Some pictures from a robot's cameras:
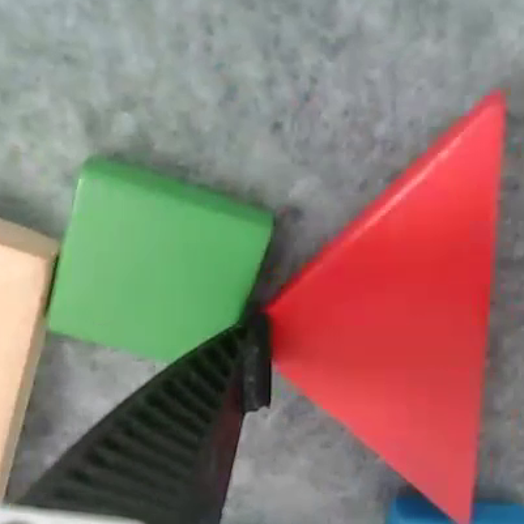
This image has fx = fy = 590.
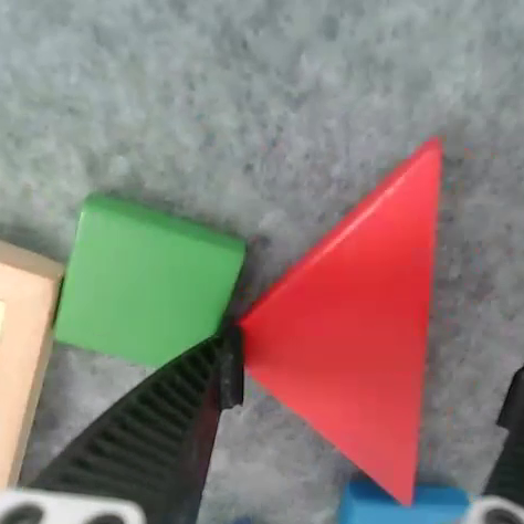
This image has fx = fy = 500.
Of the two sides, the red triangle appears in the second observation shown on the right.
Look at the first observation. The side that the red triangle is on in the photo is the right.
